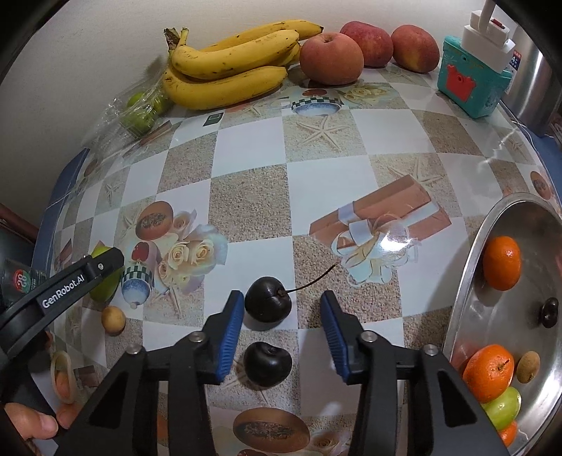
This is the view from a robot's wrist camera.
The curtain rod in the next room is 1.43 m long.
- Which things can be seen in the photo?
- There are bananas, reddish round fruits, small dark round objects, a teal container, a metal bowl holding fruit, a patterned table covering and a black gripper.
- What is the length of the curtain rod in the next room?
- The curtain rod is 1.43 m long.
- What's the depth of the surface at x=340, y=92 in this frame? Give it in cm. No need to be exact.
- 18 centimeters
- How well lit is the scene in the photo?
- Bright enough to see clearly
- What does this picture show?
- A black two-fingered gripper is positioned over small dark round objects on a patterned tabletop, with fruit along the back and a metal bowl of fruit on the right.
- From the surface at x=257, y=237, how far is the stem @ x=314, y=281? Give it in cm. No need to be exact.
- 5 centimeters
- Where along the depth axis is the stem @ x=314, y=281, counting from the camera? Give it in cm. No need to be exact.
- 13 centimeters
